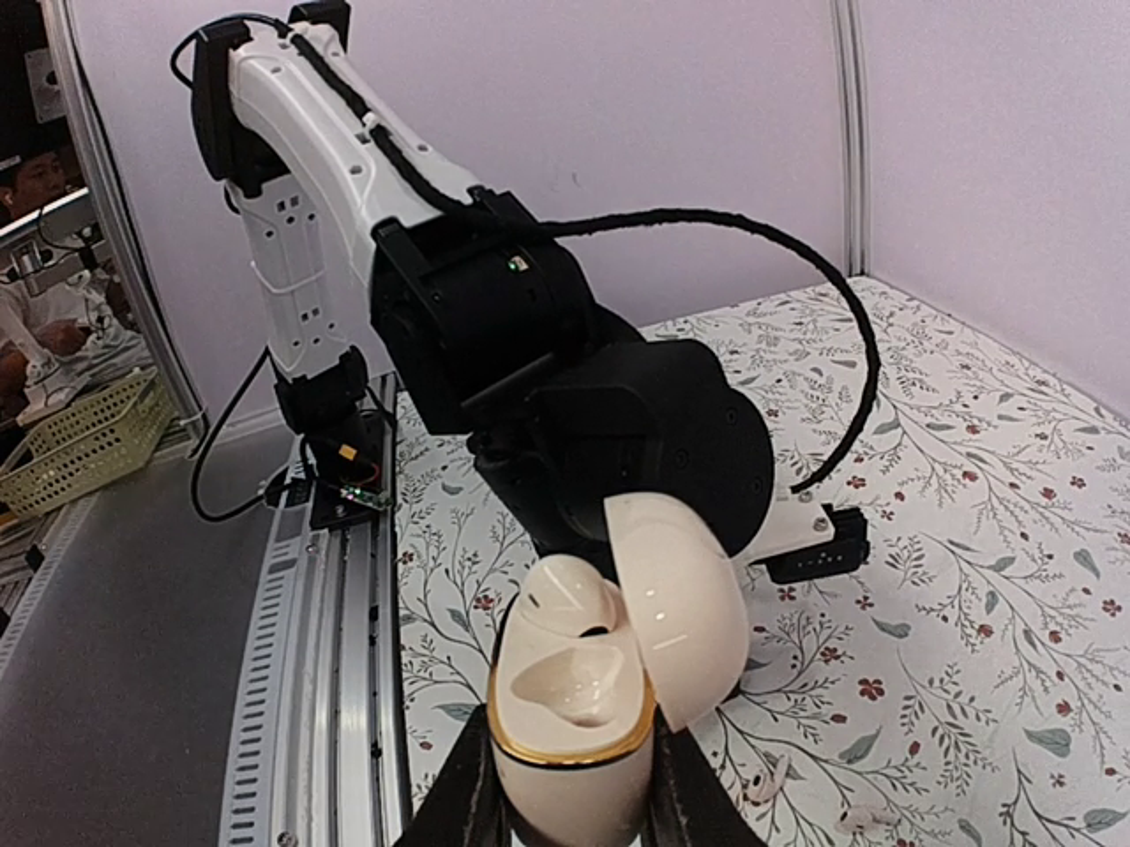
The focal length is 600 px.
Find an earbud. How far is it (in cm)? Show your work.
Position in the image: (567, 599)
Endpoints: (521, 595), (610, 595)
Size in pixels = 610 - 521 = 89 px
True size ≈ 1.4 cm
Depth = focal length × true size / size in pixels = 600 × 1.4 / 89 = 9.4 cm
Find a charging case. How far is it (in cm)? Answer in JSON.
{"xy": [571, 701], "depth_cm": 7.4}
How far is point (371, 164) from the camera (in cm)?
23.1
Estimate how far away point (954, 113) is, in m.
0.574
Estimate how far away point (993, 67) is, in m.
0.485
